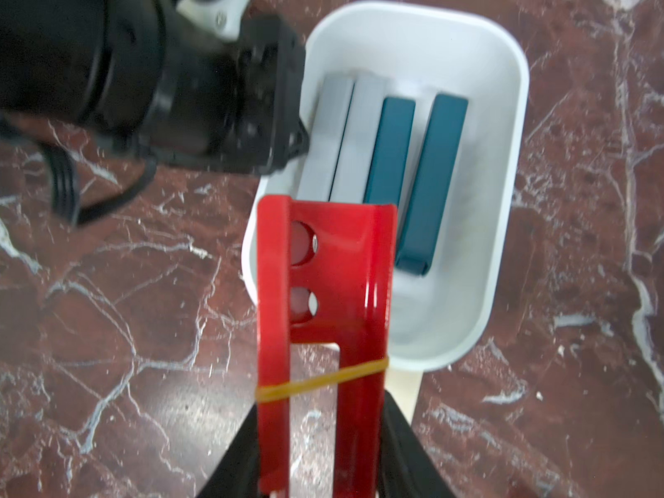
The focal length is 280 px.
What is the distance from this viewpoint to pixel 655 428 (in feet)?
0.78

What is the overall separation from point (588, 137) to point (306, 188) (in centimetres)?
27.5

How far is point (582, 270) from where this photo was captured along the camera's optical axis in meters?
0.26

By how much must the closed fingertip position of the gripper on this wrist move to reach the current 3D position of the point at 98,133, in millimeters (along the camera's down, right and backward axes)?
(-91, -87, -8)

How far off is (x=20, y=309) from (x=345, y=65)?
1.208 ft

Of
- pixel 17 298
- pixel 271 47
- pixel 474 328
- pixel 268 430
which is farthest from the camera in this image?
pixel 17 298

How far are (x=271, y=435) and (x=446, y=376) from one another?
21.4cm

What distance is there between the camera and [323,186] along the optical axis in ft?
0.75

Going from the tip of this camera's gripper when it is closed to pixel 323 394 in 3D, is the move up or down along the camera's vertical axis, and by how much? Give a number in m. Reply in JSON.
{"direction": "down", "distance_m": 0.066}

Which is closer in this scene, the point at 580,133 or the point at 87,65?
the point at 87,65

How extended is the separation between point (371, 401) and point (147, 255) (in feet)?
0.85

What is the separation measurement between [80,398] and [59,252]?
127mm

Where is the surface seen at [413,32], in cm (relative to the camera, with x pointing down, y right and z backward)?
(-16.6, 6.7, -23.0)

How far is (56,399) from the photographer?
24.1cm

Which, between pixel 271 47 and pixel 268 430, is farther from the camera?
pixel 271 47

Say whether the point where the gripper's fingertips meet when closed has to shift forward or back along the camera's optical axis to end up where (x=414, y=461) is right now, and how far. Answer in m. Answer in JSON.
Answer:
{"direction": "back", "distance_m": 0.030}

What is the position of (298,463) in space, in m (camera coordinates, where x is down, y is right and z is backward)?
(0.166, -0.028, -0.233)

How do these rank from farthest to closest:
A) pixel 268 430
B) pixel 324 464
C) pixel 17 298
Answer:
1. pixel 17 298
2. pixel 324 464
3. pixel 268 430

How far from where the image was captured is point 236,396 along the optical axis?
0.24 meters

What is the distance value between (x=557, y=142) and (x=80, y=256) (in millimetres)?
467

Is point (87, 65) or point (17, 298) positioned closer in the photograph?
point (87, 65)

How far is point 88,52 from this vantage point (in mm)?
83

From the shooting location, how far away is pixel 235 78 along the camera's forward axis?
0.434 ft

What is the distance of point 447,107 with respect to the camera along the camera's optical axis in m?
0.23

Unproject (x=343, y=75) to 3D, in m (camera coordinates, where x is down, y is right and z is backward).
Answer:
(-0.148, 0.011, -0.255)

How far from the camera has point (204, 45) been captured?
0.12 metres

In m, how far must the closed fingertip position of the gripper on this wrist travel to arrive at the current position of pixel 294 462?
0.18
